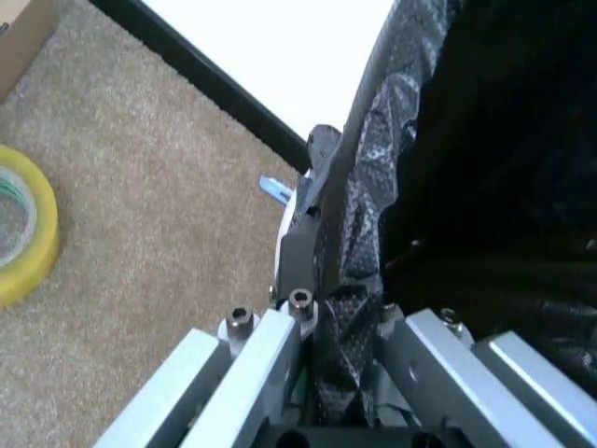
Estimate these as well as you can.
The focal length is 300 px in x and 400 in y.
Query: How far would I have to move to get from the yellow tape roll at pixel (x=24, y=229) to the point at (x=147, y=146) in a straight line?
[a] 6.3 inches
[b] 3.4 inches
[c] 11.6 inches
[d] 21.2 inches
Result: a
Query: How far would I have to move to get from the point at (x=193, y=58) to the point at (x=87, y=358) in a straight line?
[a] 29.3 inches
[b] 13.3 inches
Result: b
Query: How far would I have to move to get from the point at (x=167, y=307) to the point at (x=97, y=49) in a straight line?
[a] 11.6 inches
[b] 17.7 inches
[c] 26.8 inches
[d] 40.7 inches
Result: a
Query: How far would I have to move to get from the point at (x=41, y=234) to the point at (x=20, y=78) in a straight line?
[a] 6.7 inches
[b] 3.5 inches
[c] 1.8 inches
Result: a
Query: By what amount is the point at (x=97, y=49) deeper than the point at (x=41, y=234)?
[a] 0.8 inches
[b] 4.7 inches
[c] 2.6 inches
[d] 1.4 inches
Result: b
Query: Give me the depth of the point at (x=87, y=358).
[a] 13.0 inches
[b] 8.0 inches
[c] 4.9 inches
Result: a
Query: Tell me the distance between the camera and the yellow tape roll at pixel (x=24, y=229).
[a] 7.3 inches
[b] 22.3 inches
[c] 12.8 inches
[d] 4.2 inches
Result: c
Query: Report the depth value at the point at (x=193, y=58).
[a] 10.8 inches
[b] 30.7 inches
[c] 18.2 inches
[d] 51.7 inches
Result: c
